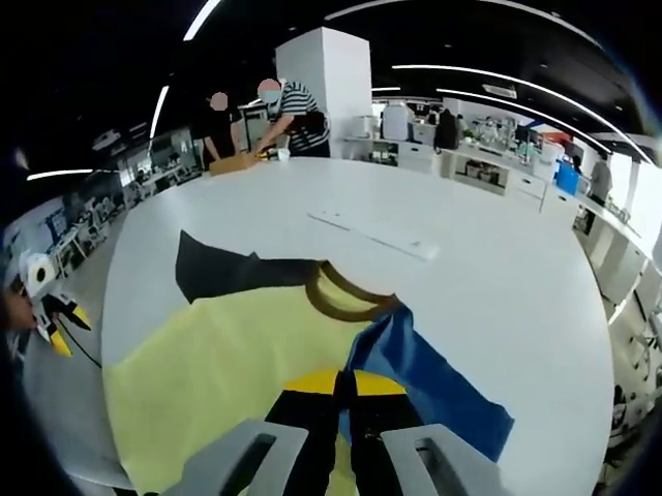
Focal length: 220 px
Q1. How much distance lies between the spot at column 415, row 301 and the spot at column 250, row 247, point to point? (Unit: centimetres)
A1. Just about 31.9 centimetres.

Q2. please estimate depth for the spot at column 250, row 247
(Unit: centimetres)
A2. 41.1 centimetres or so.

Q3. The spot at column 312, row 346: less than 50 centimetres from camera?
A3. yep

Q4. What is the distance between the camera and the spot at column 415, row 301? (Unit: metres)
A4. Close to 0.282 metres.

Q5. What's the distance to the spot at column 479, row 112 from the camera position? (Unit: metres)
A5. 3.667 metres or so.

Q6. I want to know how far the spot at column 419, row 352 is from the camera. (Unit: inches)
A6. The camera is 8.4 inches from the spot at column 419, row 352.

